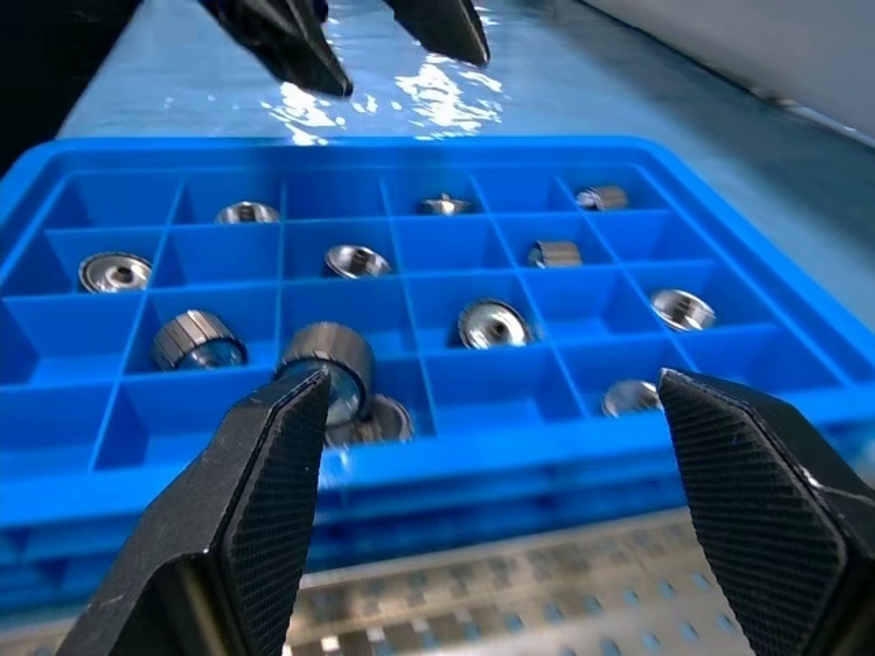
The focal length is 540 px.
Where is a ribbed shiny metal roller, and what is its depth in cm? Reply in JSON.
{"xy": [317, 345], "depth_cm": 18.3}
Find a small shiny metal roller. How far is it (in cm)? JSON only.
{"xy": [193, 340], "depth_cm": 21.2}
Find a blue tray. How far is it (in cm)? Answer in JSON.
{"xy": [514, 451], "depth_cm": 16.3}
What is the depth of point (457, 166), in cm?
32.3
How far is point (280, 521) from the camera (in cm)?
7.5
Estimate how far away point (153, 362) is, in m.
0.221
